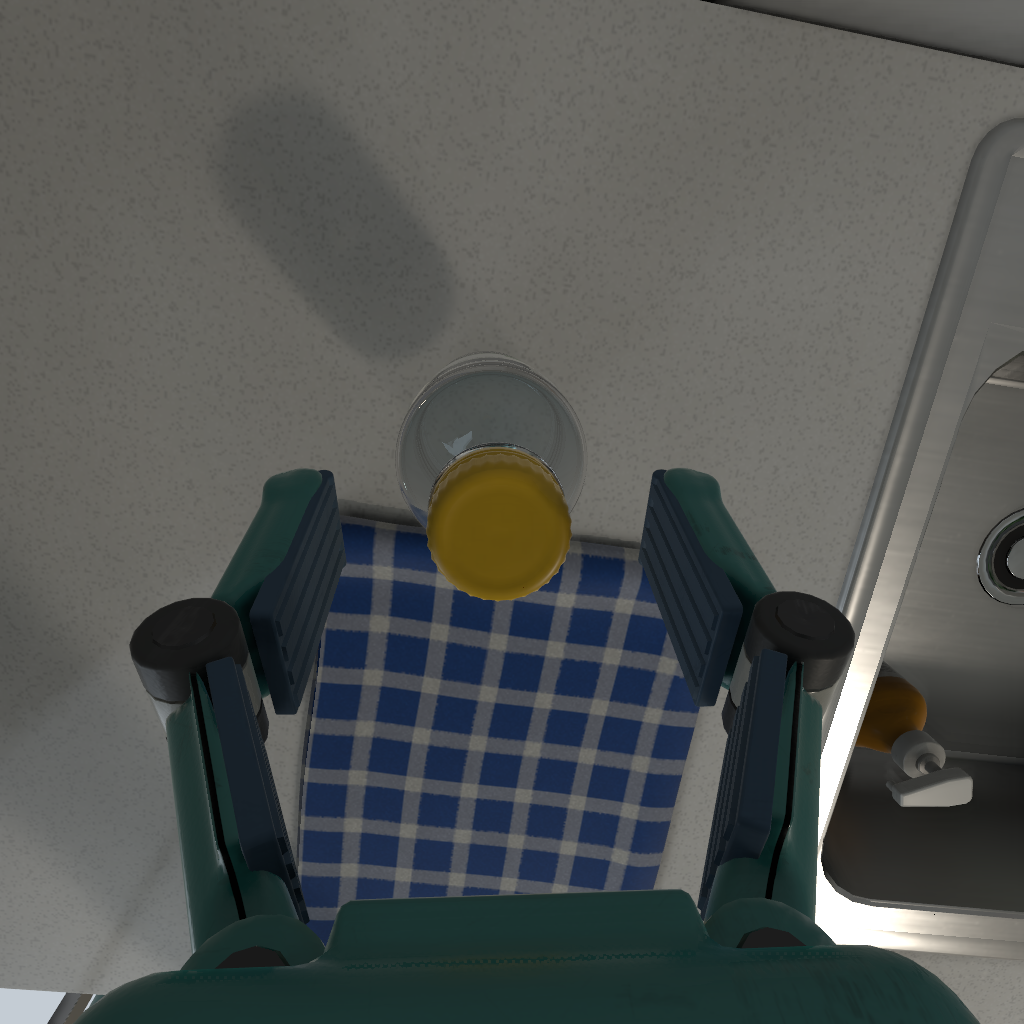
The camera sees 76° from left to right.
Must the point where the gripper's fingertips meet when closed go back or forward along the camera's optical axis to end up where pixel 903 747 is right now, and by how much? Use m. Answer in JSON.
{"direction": "forward", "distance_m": 0.330}

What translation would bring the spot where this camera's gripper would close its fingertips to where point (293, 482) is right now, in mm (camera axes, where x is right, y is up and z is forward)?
(-39, 12, -8)

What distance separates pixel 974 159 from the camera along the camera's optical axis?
0.323m

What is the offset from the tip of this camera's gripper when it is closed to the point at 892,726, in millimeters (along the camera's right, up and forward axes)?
(286, -153, 350)

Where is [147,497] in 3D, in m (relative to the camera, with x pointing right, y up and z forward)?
(-0.194, 0.008, 0.348)

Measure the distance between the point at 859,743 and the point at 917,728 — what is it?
0.138ft

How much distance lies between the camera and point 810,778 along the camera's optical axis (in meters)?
0.087

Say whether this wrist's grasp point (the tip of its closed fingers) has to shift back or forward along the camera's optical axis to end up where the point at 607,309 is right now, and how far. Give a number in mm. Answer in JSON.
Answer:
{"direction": "forward", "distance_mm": 198}

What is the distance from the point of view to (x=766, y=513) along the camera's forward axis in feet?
1.207

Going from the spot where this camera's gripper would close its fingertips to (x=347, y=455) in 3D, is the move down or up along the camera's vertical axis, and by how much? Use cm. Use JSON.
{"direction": "up", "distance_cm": 3.6}

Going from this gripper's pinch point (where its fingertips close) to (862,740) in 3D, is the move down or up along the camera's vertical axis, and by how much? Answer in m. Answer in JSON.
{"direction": "down", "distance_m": 0.169}

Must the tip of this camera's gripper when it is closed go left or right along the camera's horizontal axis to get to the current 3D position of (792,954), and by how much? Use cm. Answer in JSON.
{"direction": "right", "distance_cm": 2.6}

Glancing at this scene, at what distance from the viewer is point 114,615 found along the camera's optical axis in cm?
36.5

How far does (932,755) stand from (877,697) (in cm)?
5.6

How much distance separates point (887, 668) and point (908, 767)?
9.6 centimetres

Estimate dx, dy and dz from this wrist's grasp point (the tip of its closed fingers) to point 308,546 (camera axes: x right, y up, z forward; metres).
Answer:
(-0.033, 0.000, -0.019)

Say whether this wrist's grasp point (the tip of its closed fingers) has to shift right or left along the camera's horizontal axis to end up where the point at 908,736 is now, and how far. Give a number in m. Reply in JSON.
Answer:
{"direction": "right", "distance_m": 0.288}

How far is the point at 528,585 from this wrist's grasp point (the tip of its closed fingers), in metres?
0.012

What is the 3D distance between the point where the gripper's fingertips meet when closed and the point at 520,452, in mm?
24

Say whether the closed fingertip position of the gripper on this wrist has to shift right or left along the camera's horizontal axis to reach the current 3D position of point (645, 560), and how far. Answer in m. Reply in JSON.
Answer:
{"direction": "right", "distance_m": 0.033}
